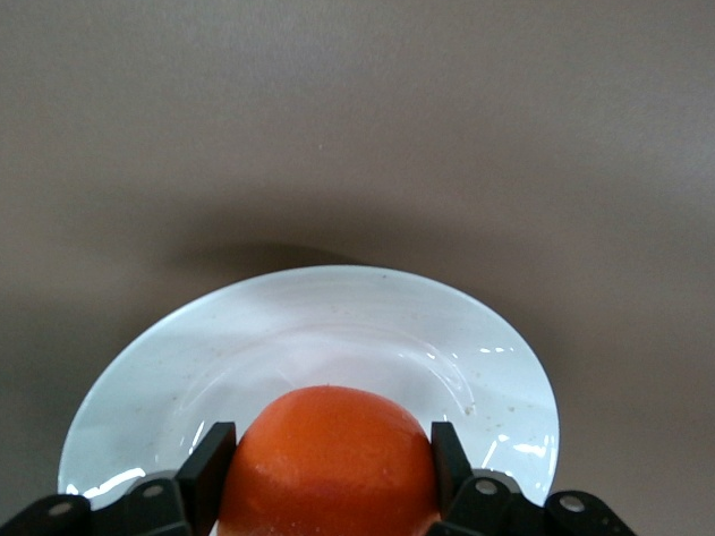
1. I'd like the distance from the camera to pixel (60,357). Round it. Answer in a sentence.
Measured from the camera, pixel (60,357) is 0.19 metres away.
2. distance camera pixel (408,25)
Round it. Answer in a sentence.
Along the camera's viewing axis, pixel (408,25) is 0.17 metres out.
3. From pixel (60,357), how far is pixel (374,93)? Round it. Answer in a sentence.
distance from pixel (60,357) to pixel (374,93) is roughly 0.18 metres
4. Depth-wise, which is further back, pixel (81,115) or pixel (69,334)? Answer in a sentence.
Depth comparison of pixel (81,115) and pixel (69,334): the farther is pixel (69,334).
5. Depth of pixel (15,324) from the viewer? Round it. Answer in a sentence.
Relative to the camera, pixel (15,324) sits at a depth of 0.19 metres.
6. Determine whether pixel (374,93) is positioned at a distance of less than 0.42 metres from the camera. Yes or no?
Yes.
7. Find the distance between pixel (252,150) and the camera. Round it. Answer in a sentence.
In camera coordinates, pixel (252,150) has a depth of 0.18 metres.
